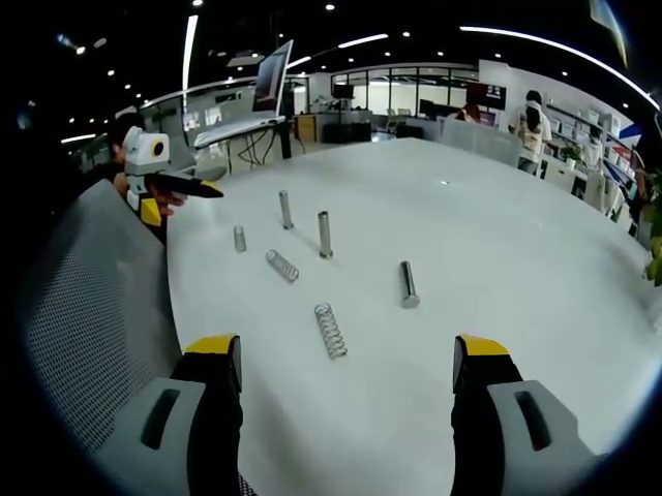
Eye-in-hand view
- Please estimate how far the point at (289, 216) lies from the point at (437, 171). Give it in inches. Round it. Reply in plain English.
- Looks like 19 inches.
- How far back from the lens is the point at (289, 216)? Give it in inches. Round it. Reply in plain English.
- Somewhere near 12 inches.
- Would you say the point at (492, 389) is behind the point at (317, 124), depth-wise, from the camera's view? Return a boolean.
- False
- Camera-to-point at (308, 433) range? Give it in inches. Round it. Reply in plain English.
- It's roughly 4 inches from the lens.
